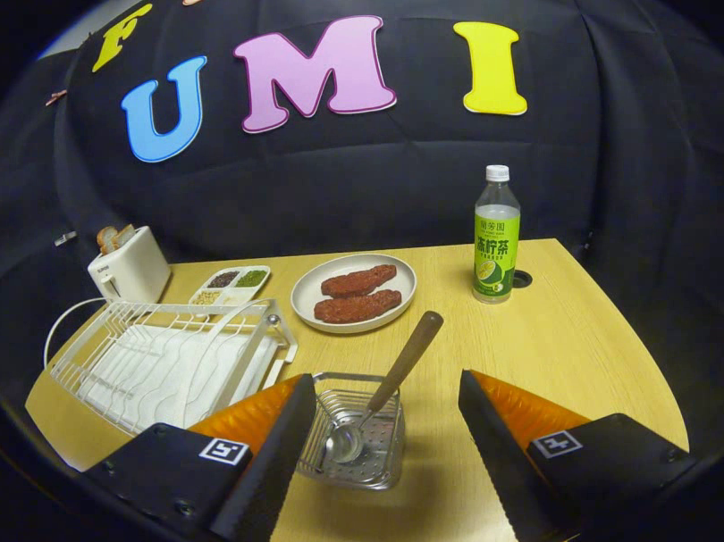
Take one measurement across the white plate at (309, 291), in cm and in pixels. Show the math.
True span: about 20.1 cm
Edge pixels: (293, 306), (415, 280)
Span in pixels = sqrt((415 - 293)^2 + (306 - 280)^2) = 125 px
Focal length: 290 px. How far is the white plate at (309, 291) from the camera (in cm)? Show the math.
Depth = focal length * true span / span in pixels = 290 * 20.1 / 125 = 46.6 cm
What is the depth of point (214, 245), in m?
0.700
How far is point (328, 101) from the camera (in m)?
0.525
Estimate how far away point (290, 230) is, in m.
0.680
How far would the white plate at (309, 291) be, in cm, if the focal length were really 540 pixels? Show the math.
Depth = focal length * true span / span in pixels = 540 * 20.1 / 125 = 86.8 cm
